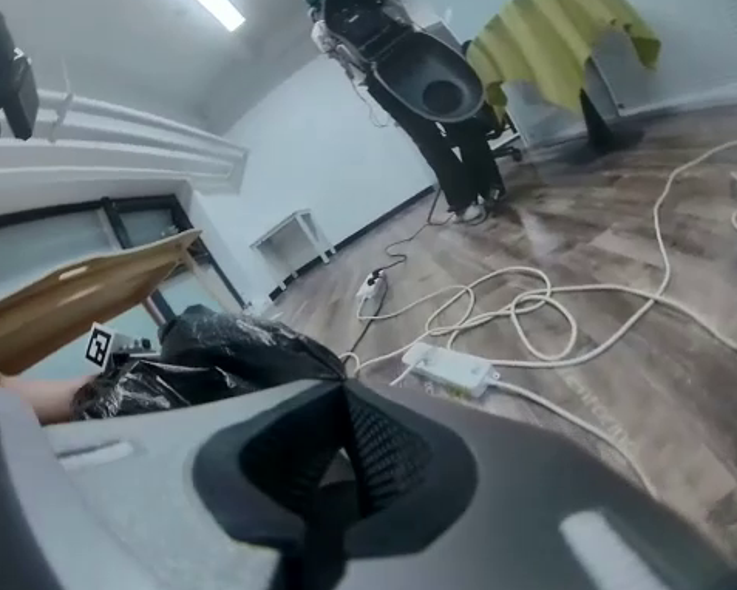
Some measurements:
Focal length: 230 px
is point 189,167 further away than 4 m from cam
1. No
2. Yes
1
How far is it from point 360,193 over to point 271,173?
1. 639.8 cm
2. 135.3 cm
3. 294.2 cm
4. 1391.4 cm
2
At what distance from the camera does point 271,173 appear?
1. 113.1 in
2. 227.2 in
1
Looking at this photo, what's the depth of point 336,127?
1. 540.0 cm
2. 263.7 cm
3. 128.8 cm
2
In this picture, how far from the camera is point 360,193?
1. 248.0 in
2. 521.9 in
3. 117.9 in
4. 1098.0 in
3
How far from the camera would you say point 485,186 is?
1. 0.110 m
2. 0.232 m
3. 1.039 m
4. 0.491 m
3
